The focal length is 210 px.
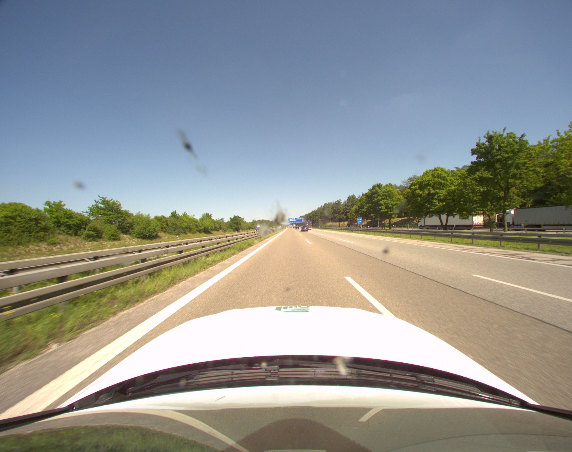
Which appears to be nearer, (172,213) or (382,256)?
(382,256)

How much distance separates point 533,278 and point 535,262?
3325 millimetres

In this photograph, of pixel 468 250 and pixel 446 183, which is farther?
pixel 446 183

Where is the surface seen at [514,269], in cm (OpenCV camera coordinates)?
(710, 139, 676)

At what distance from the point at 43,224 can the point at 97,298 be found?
3657 cm

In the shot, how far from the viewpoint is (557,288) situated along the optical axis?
473 cm

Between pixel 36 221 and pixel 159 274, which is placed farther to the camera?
pixel 36 221

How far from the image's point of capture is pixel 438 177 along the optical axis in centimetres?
3223

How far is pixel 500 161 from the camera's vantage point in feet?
81.2

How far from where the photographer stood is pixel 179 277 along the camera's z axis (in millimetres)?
6172

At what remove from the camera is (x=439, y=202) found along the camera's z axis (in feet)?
105

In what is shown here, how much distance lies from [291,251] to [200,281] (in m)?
7.28

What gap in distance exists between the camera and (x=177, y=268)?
21.3ft

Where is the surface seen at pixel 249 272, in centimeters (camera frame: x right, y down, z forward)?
(-132, 155, 704)

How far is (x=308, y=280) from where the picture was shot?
594 cm

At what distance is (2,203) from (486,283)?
44.1 metres

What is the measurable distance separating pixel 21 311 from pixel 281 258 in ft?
25.6

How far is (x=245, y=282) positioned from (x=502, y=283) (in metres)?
6.38

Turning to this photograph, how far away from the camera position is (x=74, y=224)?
104 feet

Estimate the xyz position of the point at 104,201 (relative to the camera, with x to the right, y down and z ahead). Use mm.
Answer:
(-34499, -4254, 39730)

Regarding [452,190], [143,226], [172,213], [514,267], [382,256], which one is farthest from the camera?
[172,213]

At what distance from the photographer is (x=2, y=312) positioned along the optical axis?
2.72 m

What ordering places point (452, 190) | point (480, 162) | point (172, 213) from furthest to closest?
point (172, 213), point (452, 190), point (480, 162)
